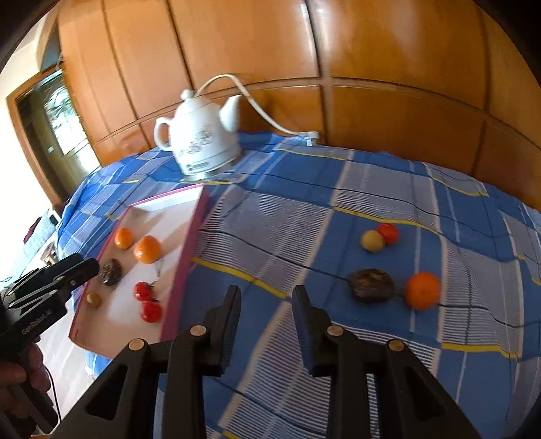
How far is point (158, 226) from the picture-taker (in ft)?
1.095

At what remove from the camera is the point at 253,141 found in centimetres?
50.7

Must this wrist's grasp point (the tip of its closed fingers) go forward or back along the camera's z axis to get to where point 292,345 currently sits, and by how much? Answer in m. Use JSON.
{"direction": "forward", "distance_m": 0.041}

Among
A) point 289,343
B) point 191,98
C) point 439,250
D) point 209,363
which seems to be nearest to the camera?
point 209,363

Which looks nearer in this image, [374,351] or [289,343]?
[374,351]

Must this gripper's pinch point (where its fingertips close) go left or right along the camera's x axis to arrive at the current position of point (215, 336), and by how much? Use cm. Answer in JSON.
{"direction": "left", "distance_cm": 2.1}

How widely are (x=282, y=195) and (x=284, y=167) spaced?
0.287 ft

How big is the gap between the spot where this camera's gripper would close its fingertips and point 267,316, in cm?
7.9

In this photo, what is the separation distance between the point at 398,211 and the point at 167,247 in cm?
34.5

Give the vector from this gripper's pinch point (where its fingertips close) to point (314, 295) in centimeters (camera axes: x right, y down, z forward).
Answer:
(4.9, 2.5, 7.4)

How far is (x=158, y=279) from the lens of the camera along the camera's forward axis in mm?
248

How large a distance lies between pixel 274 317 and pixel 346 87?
44.4 centimetres

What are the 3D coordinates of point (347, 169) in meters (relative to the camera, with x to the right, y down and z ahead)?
(0.150, -0.123, 0.350)

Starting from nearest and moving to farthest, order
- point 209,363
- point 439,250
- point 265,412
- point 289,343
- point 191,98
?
point 209,363 < point 265,412 < point 289,343 < point 439,250 < point 191,98

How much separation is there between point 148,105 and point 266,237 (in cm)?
74.0

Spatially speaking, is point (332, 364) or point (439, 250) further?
point (439, 250)

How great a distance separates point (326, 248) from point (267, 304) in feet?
0.321

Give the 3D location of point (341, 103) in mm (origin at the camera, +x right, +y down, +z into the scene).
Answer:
(164, -289, 363)

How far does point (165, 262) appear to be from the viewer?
0.267 meters

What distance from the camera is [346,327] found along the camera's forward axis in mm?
173

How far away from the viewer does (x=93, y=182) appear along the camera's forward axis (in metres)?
0.660

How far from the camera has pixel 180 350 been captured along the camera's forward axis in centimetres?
6.3

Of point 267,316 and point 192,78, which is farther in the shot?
point 192,78

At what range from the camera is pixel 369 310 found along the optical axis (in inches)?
7.05

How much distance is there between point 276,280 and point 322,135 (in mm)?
383

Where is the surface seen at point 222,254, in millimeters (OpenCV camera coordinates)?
(-55, 23, 258)

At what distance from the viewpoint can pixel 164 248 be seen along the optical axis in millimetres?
288
